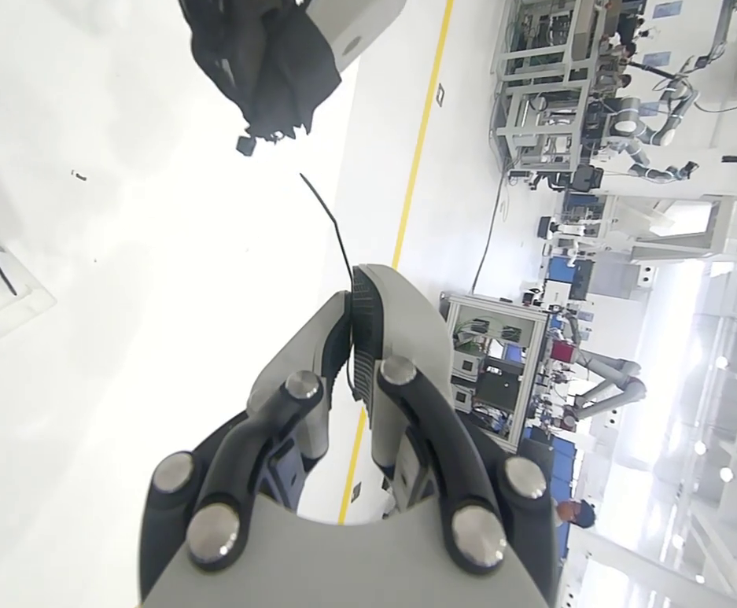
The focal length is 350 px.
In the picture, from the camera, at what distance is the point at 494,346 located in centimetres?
332.8

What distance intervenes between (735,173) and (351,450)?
5.62m

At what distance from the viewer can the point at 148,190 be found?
34.8 cm

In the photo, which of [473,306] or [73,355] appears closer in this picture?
[73,355]

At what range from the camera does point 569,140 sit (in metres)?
3.75

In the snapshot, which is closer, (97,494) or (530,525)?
(530,525)

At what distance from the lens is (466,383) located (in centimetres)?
335.6

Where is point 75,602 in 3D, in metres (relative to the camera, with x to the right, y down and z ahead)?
(-0.319, 0.322, 0.382)

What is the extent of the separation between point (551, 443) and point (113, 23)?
4.16 metres

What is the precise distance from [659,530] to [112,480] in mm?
7015

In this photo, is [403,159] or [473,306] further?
[473,306]

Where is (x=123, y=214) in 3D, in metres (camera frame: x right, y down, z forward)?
(-0.247, -0.091, 0.333)

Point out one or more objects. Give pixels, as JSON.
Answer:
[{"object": "clear sheet", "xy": [31, 298]}]

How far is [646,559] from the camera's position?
4662mm

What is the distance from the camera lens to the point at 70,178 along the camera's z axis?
0.29 meters

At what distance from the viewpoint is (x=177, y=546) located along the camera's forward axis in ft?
0.20

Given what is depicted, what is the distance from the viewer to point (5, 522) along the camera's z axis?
0.31m

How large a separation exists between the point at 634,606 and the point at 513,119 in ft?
20.82
